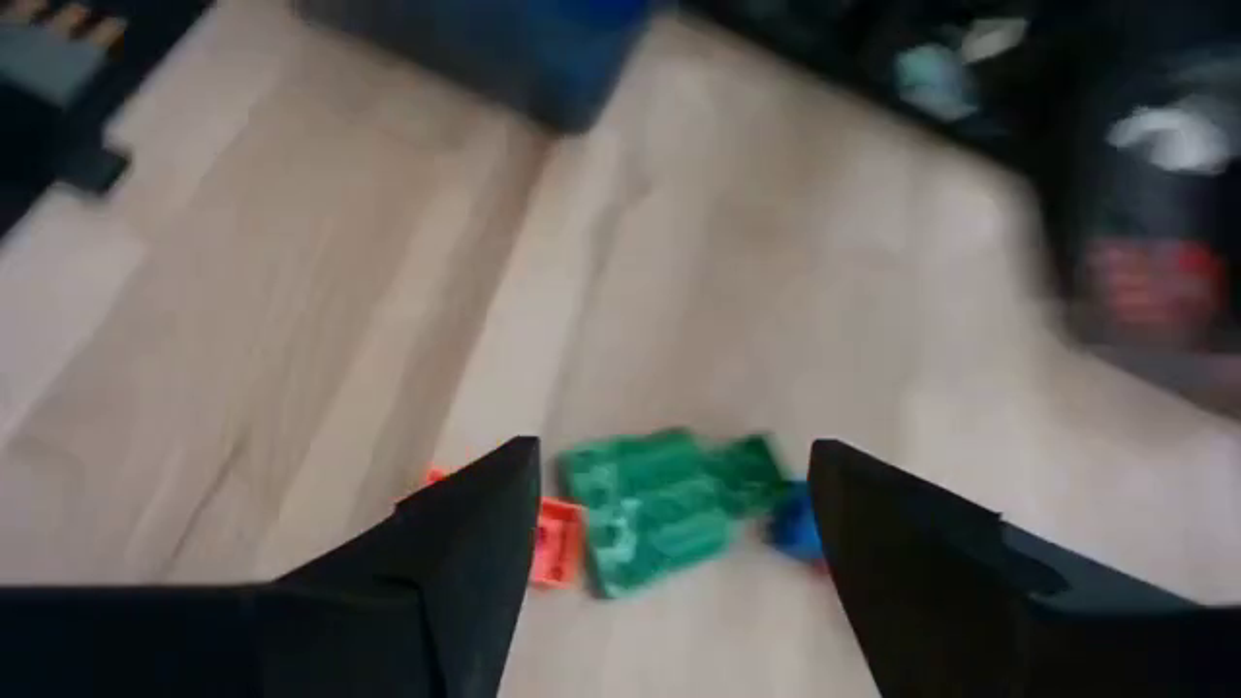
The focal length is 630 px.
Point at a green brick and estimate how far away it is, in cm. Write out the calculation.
Location: (650, 508)
Edge pixels: (626, 437), (670, 573)
Size in the image = √((670 - 626)² + (573 - 437)²) = 143 px
Actual size ≈ 6.1 cm
Depth = focal length × actual size / size in the image = 630 × 6.1 / 143 = 26.9 cm
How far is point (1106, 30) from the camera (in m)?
0.180
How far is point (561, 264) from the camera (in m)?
0.320
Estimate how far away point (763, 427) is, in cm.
32.3
